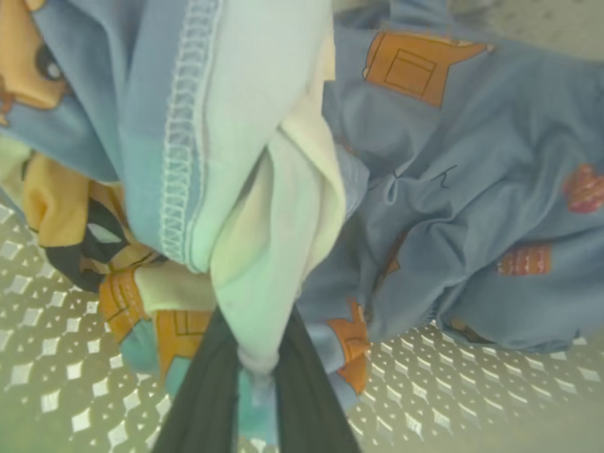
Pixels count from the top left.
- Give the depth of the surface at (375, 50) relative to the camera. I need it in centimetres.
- About 16.2 centimetres
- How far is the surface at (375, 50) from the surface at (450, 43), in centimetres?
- About 3.3 centimetres
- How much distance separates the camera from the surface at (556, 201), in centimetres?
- About 12.5 centimetres
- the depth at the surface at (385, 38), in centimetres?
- About 16.2 centimetres
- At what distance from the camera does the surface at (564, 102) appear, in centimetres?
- About 12.4 centimetres
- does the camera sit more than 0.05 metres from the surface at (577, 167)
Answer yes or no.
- Yes
